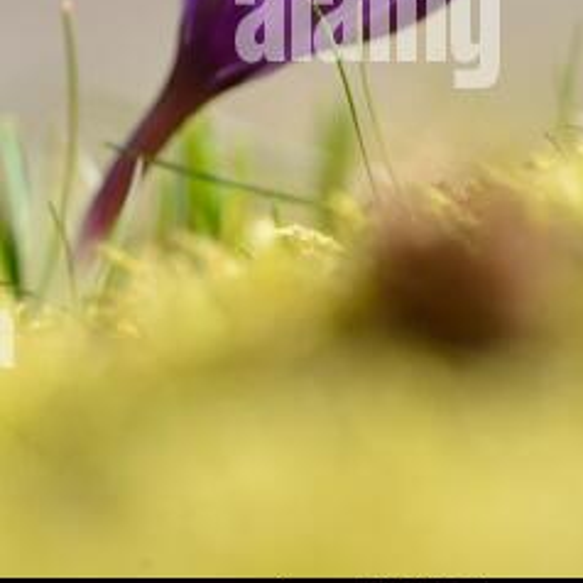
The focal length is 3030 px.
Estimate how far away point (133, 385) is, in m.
0.236
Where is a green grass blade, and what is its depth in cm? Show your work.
Position in the image: (69, 113)
Endpoints: (67, 238), (69, 1)
Apparent span = √((69 − 67)² + (238 − 1)²) = 237 px
True span ≈ 2.8 cm
Depth = focal length × true span / apparent span = 3030 × 2.8 / 237 = 35.8 cm
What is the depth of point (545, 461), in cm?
22.2
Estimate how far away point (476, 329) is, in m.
0.233
